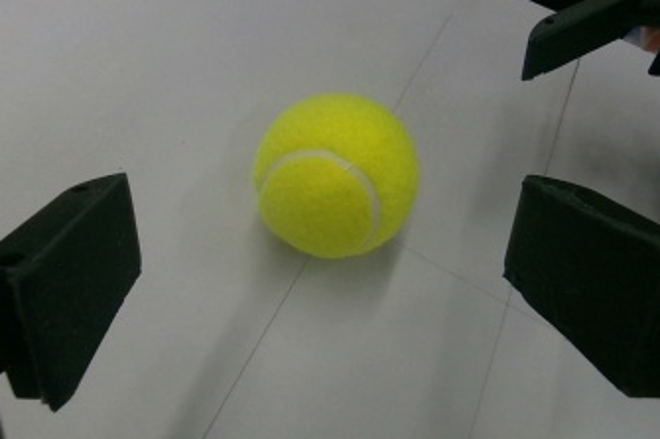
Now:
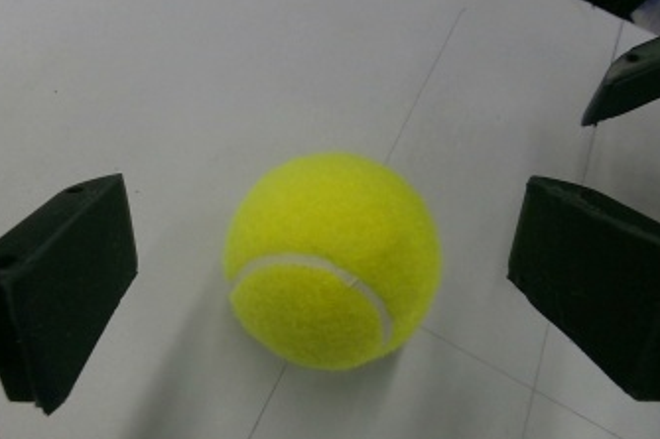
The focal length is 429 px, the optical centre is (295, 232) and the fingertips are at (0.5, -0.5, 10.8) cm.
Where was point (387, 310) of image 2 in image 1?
[375, 191]
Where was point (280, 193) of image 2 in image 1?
[297, 113]
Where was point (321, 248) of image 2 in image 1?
[326, 143]
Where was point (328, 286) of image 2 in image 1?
[331, 169]
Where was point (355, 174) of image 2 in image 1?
[353, 99]
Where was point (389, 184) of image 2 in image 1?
[377, 107]
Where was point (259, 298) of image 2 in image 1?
[281, 185]
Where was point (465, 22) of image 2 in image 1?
[452, 24]
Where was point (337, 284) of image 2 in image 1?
[338, 168]
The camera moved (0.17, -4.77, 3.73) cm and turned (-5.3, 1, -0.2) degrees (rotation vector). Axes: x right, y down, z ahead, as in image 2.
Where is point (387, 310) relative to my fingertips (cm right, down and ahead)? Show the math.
Same point in image 1: (375, 191)
Lens distortion: small
Without the rotation = (375, 191) rotated by (5.3, -1, 0.2) degrees = (368, 151)
Parallax in y = 151 - 310 = -159 px
Pixels from centre = 151 - 232 = -81 px
Depth = (focal length × move down - pixels from centre × move ahead) / parallax = (429 × (-4.77) - (-81) × 3.73) / (-159) = (-2046.33 - (-302.13)) / (-159) = -1744.2 / (-159) = 11.0 cm
Right of the camera = (x - centre x) × depth / focal length = (387 - 295) × 11.0 / 429 = 2.4 cm
Down from the camera = (y - centre y) × depth / focal length = (310 - 232) × 11.0 / 429 = 2.0 cm
Offset = (right, down, depth) - fingertips = (2.4, 2.0, 11.0) - (0.5, -0.5, 10.8) = (1.9, 2.5, 0.2) cm
Between the fingers? no
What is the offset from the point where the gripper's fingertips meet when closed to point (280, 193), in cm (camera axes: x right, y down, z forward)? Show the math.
Same point in image 1: (297, 113)
Lens distortion: small
Without the rotation = (297, 113) rotated by (5.3, -1, 0.2) degrees = (290, 69)
Parallax in y = 69 - 193 = -124 px
Pixels from centre = 69 - 232 = -163 px
Depth = (focal length × move down - pixels from centre × move ahead) / parallax = (429 × (-4.77) - (-163) × 3.73) / (-124) = (-2046.33 - (-607.99)) / (-124) = -1438.34 / (-124) = 11.6 cm
Right of the camera = (x - centre x) × depth / focal length = (280 - 295) × 11.6 / 429 = -0.4 cm
Down from the camera = (y - centre y) × depth / focal length = (193 - 232) × 11.6 / 429 = -1.1 cm
Offset = (right, down, depth) - fingertips = (-0.4, -1.1, 11.6) - (0.5, -0.5, 10.8) = (-0.9, -0.6, 0.8) cm
Between the fingers? maybe
